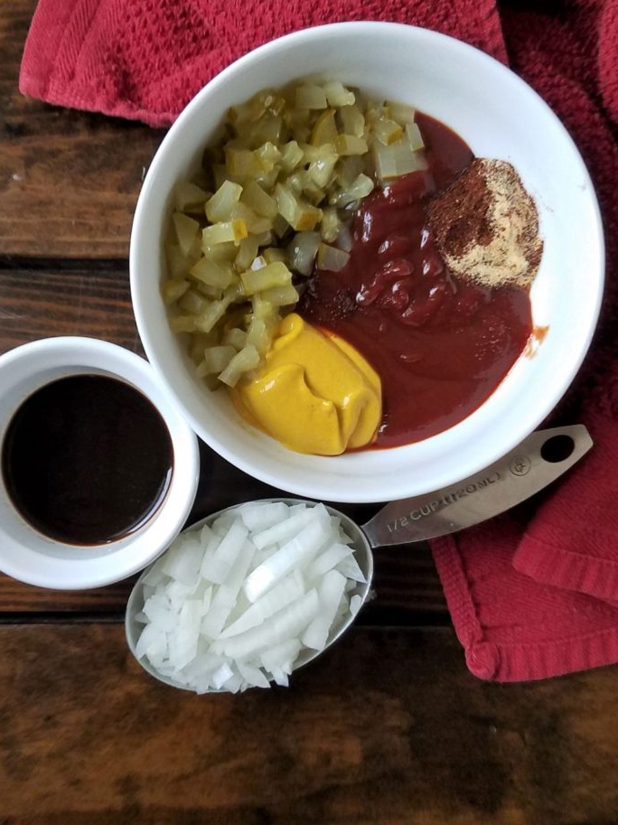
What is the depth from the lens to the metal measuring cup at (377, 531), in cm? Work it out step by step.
Edge pixels: (127, 643), (587, 430)
Actual size across the view ≈ 19.5 cm
Apparent size = √((587 - 127)² + (643 - 430)²) = 507 px
Focal length ≈ 740 px
Depth = focal length × actual size / apparent size = 740 × 19.5 / 507 = 28.5 cm
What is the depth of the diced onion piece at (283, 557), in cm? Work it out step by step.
Edge pixels: (245, 594), (329, 524)
Actual size across the view ≈ 4.1 cm
Apparent size = √((329 - 245)² + (594 - 524)²) = 109 px
Depth = focal length × actual size / apparent size = 740 × 4.1 / 109 = 27.8 cm
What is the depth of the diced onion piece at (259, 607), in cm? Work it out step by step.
Edge pixels: (222, 638), (304, 578)
Actual size across the view ≈ 3.8 cm
Apparent size = √((304 - 222)² + (638 - 578)²) = 102 px
Depth = focal length × actual size / apparent size = 740 × 3.8 / 102 = 27.6 cm
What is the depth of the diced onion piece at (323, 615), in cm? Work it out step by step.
Edge pixels: (337, 570), (311, 649)
Actual size across the view ≈ 3.1 cm
Apparent size = √((337 - 311)² + (649 - 570)²) = 83 px
Depth = focal length × actual size / apparent size = 740 × 3.1 / 83 = 27.6 cm
